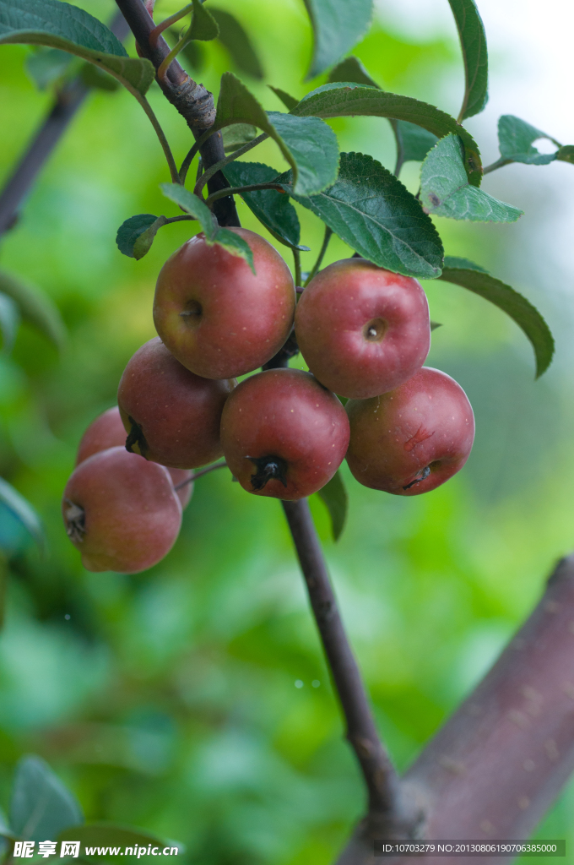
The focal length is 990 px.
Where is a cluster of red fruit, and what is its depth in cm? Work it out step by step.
Location: (271, 401)
Endpoints: (70, 477), (430, 335)
Size in pixels = √((430 - 70)² + (477 - 335)²) = 387 px
True size ≈ 13.8 cm
Depth = focal length · true size / size in pixels = 990 · 13.8 / 387 = 35.3 cm
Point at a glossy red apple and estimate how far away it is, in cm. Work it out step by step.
Location: (223, 307)
Endpoints: (160, 335), (290, 275)
Size in pixels = √((290 - 160)² + (335 - 275)²) = 143 px
True size ≈ 4.9 cm
Depth = focal length · true size / size in pixels = 990 · 4.9 / 143 = 33.9 cm
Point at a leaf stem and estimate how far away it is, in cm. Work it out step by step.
Location: (221, 160)
Endpoints: (181, 164), (268, 137)
Size in pixels = √((268 - 181)² + (164 - 137)²) = 91 px
True size ≈ 3.2 cm
Depth = focal length · true size / size in pixels = 990 · 3.2 / 91 = 34.8 cm
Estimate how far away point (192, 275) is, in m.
0.337
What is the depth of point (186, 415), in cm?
36.8
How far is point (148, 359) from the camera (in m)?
0.374
